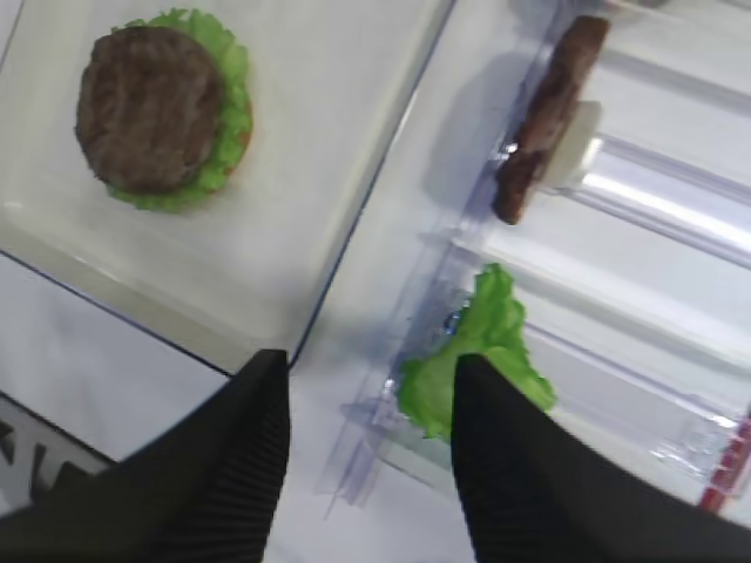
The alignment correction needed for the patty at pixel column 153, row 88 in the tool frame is 12 centimeters to the left and 4 centimeters up.
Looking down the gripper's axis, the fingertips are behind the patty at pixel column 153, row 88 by 22 centimeters.
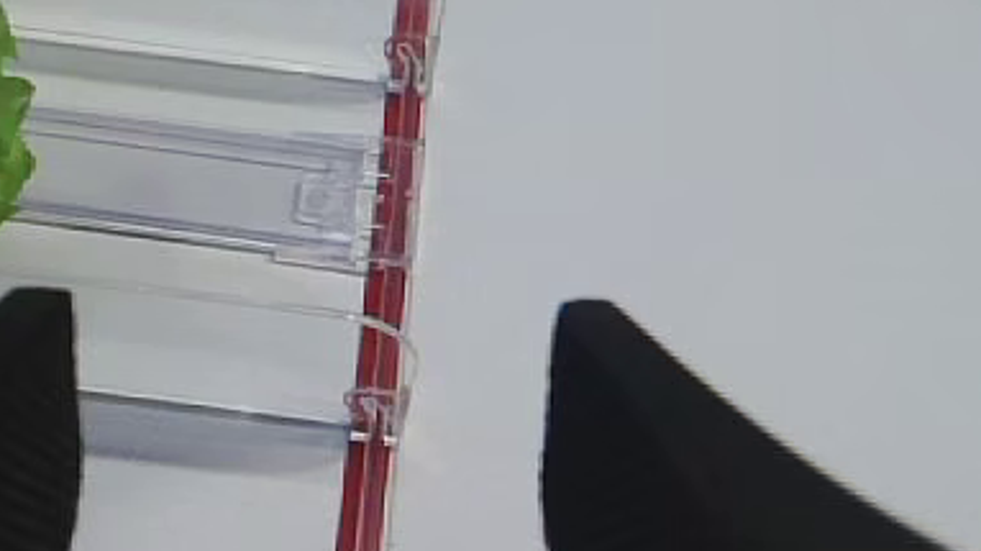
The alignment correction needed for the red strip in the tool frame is 1 centimeter to the right and 12 centimeters down.
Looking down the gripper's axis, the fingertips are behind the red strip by 14 centimeters.
